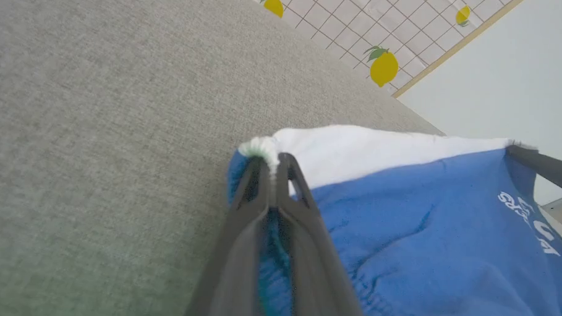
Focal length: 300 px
Point (438, 187) and point (227, 99): which is further from the camera?
Answer: Point (438, 187)
Point (371, 243) and point (134, 154): which is further from the camera?
Answer: Point (371, 243)
Point (112, 259) and point (144, 130): which is further from the camera?
Answer: Point (144, 130)
Is point (397, 159) in excess of 9 centimetres from the lens? Return a boolean.
Answer: True
